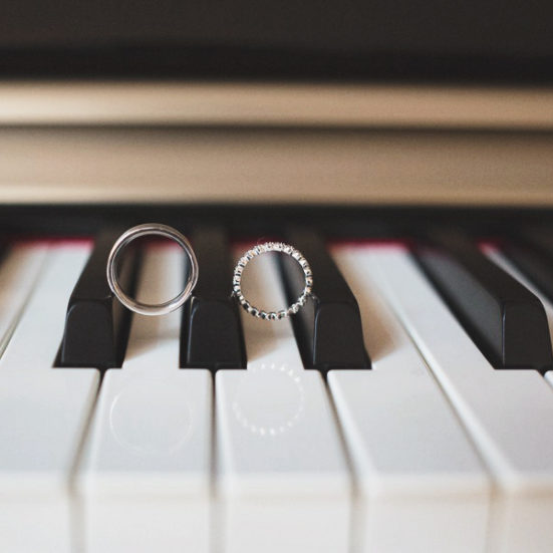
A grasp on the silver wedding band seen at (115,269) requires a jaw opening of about 0.9 in.
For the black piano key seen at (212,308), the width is 0.5 in.
